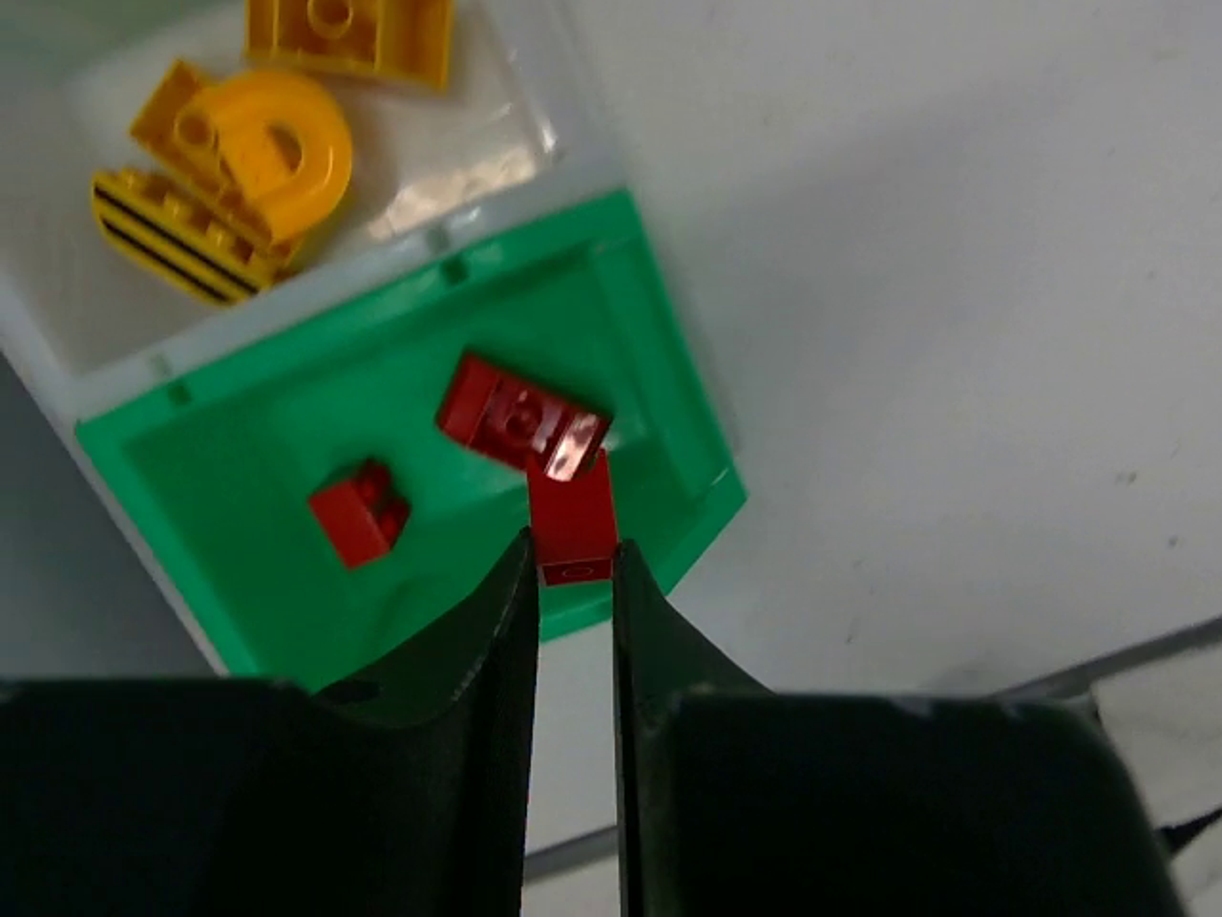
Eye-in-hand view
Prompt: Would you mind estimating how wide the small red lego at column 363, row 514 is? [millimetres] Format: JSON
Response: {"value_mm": 31}

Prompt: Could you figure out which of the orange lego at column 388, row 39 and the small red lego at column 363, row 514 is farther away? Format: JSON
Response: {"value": "small red lego"}

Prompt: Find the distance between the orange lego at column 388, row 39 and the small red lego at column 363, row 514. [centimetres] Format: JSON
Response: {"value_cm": 15.7}

